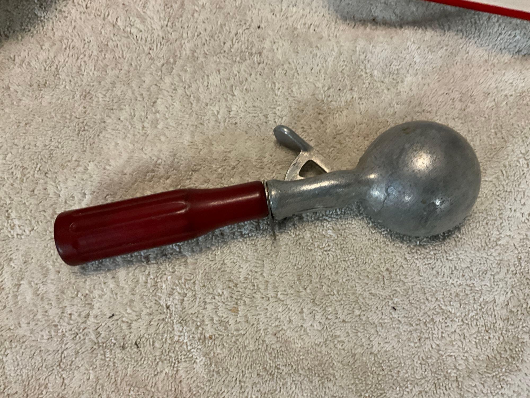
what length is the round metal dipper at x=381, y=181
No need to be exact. around 8 in
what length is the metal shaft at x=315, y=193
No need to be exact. around 2 in
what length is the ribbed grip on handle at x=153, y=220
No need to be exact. around 4 in
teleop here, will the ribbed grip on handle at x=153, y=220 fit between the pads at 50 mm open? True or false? true
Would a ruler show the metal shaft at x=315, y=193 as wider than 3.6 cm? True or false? false
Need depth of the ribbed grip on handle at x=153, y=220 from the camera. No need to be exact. That's 9 in.
